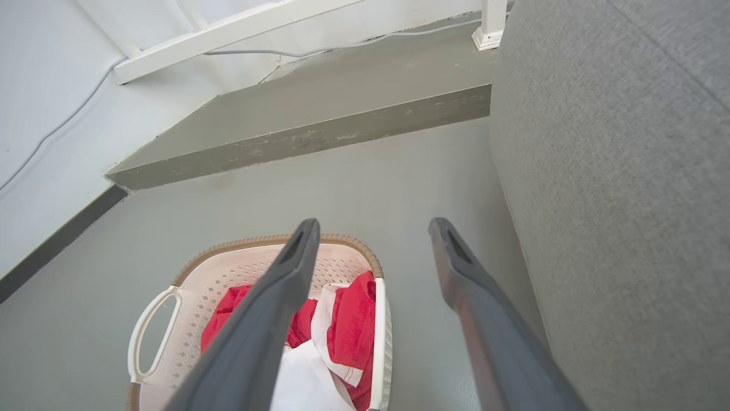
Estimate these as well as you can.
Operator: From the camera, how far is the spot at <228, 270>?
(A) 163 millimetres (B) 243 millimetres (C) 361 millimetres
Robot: C
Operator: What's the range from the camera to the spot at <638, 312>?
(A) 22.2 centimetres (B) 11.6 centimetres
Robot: B
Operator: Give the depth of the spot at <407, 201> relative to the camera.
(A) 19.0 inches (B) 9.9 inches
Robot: A
